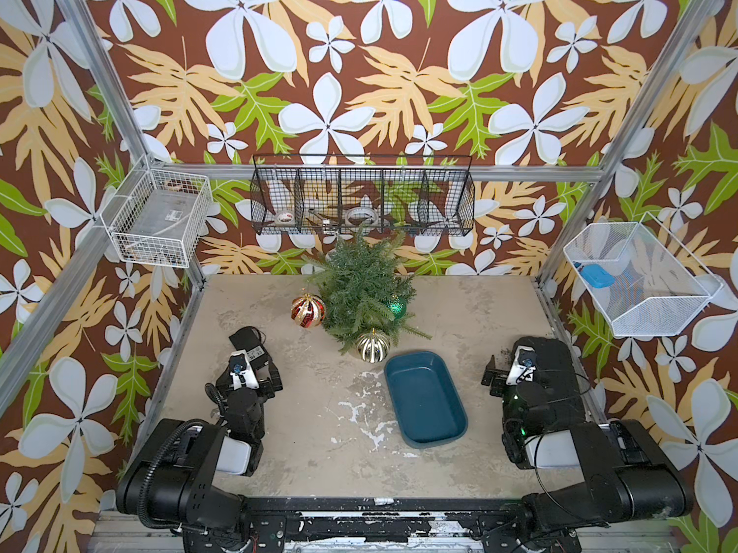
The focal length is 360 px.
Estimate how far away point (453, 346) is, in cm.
105.7
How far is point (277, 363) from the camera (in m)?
1.026
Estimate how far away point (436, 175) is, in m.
0.943
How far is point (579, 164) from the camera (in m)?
0.957
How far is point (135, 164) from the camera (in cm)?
90.8
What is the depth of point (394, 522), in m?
0.778
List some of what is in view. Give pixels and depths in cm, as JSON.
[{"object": "teal plastic tray", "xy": [427, 403], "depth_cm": 94.7}, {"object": "small green christmas tree", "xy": [365, 291], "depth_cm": 83.1}]
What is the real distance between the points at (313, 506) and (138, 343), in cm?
59.7
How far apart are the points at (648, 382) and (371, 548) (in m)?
0.722
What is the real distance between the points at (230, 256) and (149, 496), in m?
0.883
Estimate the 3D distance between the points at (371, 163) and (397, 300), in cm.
39.8
